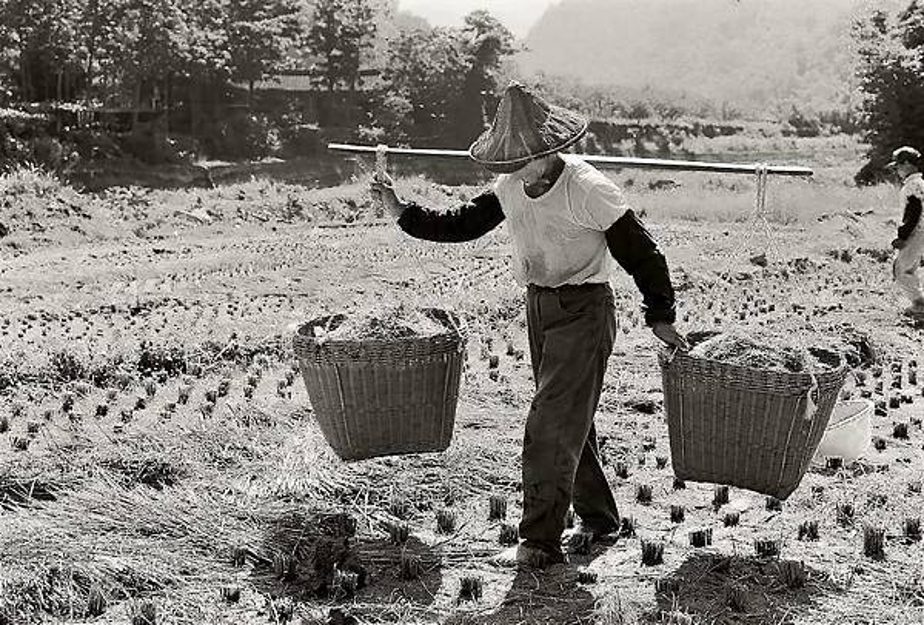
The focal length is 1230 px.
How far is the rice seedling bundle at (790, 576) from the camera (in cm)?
514.5
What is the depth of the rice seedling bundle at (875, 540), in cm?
550.8
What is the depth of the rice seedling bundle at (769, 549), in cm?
546.9
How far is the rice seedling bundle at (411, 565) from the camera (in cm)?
527.3
